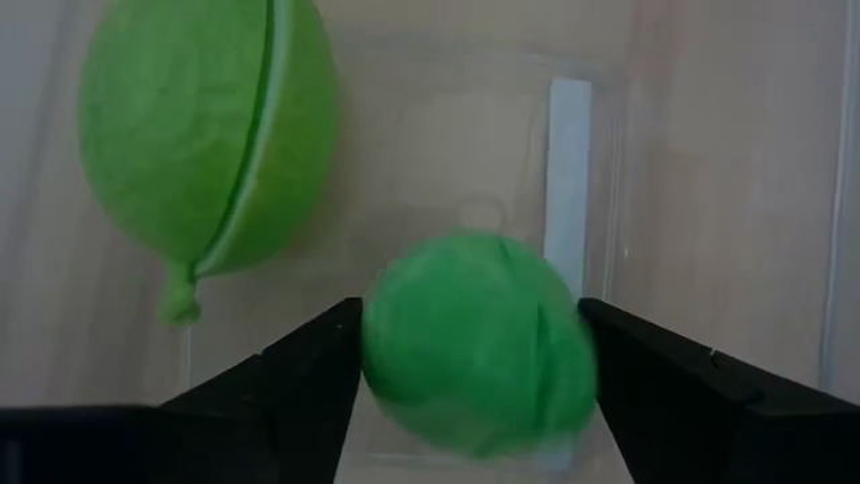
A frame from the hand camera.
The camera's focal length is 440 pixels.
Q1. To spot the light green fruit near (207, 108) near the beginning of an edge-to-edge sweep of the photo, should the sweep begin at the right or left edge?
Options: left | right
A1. left

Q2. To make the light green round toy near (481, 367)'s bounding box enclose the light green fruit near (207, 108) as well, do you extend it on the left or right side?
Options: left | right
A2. left

